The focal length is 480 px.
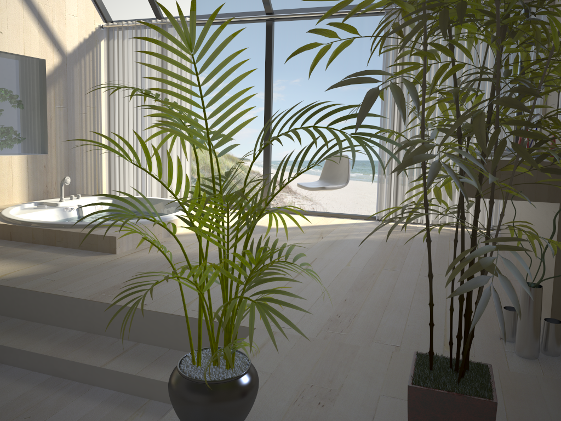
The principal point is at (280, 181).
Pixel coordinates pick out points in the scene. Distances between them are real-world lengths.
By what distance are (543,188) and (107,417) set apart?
2027 mm

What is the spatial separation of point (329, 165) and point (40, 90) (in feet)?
10.0

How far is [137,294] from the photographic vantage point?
8.44 ft

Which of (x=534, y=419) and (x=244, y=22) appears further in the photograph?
(x=244, y=22)

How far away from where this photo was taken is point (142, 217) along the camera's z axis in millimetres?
1154

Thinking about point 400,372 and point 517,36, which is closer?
point 517,36

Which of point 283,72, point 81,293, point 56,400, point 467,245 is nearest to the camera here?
point 56,400

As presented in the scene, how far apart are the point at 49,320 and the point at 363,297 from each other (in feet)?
5.48

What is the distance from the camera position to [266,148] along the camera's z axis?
5275 millimetres

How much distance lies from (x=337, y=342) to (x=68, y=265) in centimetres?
191

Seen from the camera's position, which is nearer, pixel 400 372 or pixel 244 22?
pixel 400 372

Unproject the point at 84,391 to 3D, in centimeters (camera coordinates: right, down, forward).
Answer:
(-85, 91, 210)

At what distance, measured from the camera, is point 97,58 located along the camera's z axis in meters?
5.68

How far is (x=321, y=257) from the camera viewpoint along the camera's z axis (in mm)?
3411

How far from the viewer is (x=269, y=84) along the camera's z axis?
520 cm

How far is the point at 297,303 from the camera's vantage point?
2482mm

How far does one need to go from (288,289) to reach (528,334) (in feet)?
4.04

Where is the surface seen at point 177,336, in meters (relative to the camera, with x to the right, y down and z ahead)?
(-0.49, 0.74, 2.30)

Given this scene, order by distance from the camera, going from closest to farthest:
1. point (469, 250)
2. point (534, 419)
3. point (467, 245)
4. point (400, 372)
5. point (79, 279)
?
point (469, 250) → point (534, 419) → point (400, 372) → point (79, 279) → point (467, 245)

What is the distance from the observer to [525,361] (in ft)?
6.23

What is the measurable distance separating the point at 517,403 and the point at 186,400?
3.56 feet

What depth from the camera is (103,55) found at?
5.77 meters

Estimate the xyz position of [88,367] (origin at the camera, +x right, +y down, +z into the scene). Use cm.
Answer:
(-85, 82, 215)
